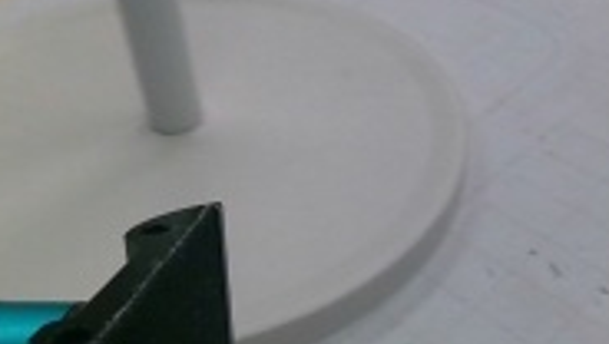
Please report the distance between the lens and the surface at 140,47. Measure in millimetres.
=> Close to 243 millimeters.
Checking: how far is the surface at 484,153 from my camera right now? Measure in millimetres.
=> Somewhere near 263 millimeters.
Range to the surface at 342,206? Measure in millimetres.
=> It's 229 millimeters away.
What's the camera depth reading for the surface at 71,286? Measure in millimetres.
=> I'd say 209 millimeters.
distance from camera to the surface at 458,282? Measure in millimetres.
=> 215 millimeters from the camera.
